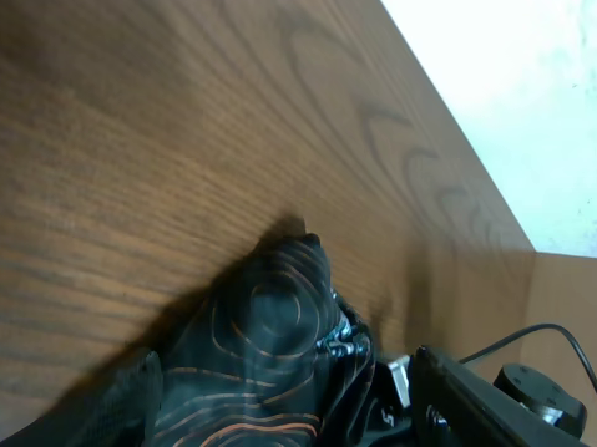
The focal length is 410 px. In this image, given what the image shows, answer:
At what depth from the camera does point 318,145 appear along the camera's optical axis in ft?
0.993

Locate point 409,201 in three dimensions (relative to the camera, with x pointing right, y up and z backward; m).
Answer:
(0.117, 0.024, -0.434)

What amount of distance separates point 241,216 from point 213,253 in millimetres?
30

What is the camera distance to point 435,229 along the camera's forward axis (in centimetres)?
49.8

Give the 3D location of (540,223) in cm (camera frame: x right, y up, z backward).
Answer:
(48.5, 0.0, -82.5)

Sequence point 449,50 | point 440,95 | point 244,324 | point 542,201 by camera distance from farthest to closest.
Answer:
point 542,201 → point 440,95 → point 449,50 → point 244,324

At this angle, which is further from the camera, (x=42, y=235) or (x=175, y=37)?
(x=175, y=37)

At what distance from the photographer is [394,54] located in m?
0.383

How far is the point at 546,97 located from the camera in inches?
16.90

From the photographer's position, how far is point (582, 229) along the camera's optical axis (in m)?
0.801

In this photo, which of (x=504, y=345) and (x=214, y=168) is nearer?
(x=214, y=168)

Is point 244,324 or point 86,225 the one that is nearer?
point 86,225

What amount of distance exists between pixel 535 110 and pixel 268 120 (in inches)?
13.76

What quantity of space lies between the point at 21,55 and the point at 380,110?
0.942 feet

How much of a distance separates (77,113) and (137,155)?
0.032 m

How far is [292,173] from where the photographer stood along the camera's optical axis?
0.925ft

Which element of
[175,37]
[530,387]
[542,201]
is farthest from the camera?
[542,201]

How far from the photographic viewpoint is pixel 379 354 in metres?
0.407

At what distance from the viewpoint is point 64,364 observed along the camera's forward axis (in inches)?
6.79

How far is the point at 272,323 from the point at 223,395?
0.048 meters

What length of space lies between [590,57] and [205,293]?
38.6 cm

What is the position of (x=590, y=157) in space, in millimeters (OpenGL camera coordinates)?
(373, 85, -526)

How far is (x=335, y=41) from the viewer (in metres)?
0.309
